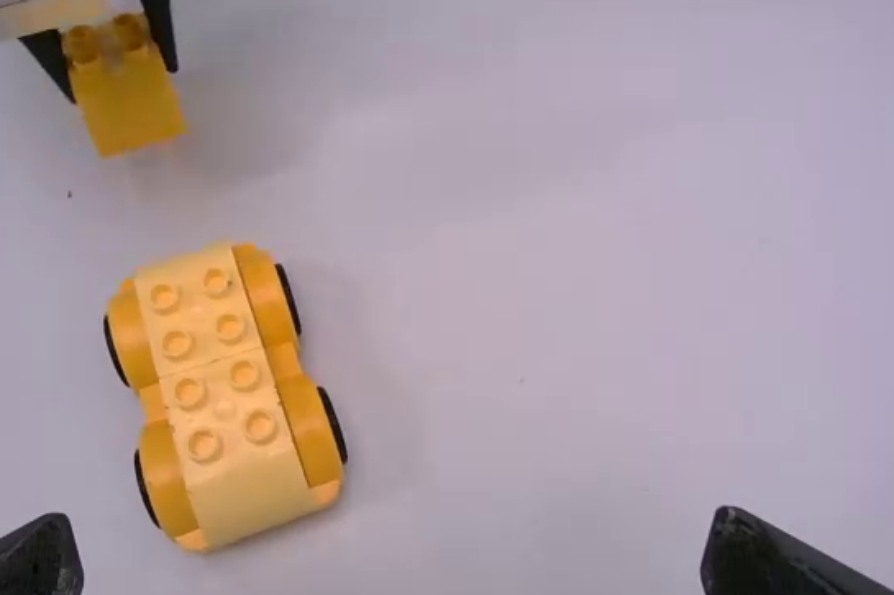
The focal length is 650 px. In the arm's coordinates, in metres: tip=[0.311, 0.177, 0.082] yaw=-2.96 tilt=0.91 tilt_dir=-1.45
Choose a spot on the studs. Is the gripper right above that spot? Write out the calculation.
Studs: at (243, 376)
Going straight down, the gripper lands at: (363, 588)
Offset right in the picture: about -0.038 m
Offset up in the picture: about 0.056 m
Picture right, in the arm's axes = (cos(yaw), sin(yaw)) = (cos(-2.96), sin(-2.96)) = (-0.984, -0.181)
Picture up, in the arm's axes = (-sin(yaw), cos(yaw)) = (0.181, -0.984)
Move = offset right * picture right + offset up * picture up = -0.038 * (-0.984, -0.181) + 0.056 * (0.181, -0.984) = (0.048, -0.048) m
Target = tip + move = (0.311, 0.177) + (0.048, -0.048) = (0.359, 0.129) m
Distance to move = sqrt(0.048^2 + (-0.048)^2) = 0.068 m
Lined up (within 0.02 m)? 0.068 >= 0.02, so no
